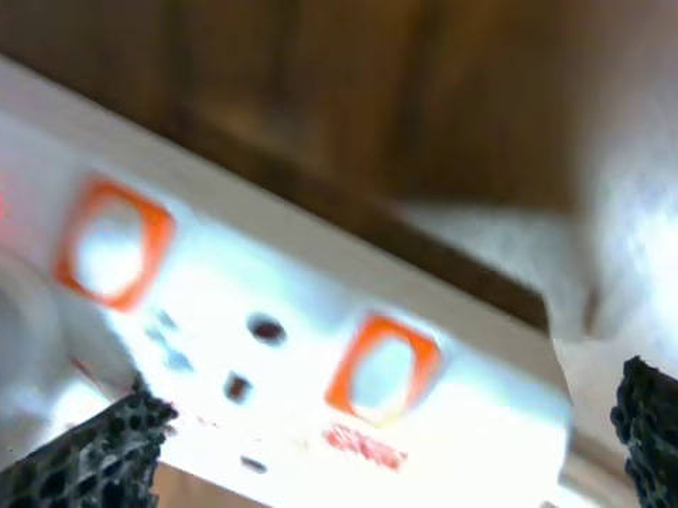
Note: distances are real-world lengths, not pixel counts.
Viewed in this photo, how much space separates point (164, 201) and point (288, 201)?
0.025 m

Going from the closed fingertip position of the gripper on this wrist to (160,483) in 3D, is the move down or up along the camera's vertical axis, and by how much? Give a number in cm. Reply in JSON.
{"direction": "down", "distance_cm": 4.7}

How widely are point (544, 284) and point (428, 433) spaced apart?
1.58 inches

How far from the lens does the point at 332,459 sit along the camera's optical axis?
9.6cm

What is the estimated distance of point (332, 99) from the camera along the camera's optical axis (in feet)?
0.276

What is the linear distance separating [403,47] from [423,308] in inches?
1.85

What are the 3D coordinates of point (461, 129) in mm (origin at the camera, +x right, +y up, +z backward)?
(22, 23, -82)

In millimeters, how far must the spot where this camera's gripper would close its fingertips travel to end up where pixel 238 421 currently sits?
27

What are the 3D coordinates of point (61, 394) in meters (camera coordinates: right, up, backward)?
(-0.054, -0.027, -0.092)

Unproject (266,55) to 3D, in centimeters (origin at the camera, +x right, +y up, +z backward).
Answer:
(-1.3, 3.6, -8.3)

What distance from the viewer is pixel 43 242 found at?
0.083m

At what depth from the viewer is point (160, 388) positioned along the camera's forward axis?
3.71 inches

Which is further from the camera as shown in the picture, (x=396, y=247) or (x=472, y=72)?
(x=396, y=247)

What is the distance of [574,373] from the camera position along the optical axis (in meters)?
0.106

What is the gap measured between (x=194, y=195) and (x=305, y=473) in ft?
0.210

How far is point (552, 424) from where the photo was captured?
8.4 cm

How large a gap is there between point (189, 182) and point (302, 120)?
24 millimetres

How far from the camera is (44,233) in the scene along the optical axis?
0.083 meters

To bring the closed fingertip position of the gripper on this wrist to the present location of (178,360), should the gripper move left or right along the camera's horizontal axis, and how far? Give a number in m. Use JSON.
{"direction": "left", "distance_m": 0.036}

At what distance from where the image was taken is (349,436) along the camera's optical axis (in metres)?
0.090

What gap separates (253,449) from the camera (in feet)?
0.329

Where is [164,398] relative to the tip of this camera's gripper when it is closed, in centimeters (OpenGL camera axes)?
(-4.2, 0.5, -0.1)

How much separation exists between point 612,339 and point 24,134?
0.122 metres
